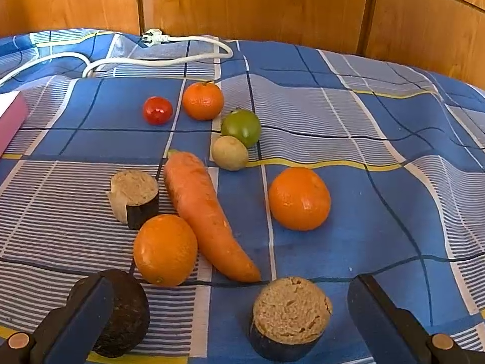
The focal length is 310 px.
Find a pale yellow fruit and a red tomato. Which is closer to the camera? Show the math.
Pale yellow fruit: at (229, 151), depth ≈ 22.9 cm
Red tomato: at (157, 109), depth ≈ 27.3 cm
Depths: 22.9 < 27.3
Answer: pale yellow fruit
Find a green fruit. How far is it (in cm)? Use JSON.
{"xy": [241, 127], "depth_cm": 24.4}
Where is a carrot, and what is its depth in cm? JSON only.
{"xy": [206, 213], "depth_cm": 17.4}
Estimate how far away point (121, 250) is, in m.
0.174
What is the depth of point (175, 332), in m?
0.137
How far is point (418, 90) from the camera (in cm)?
37.1
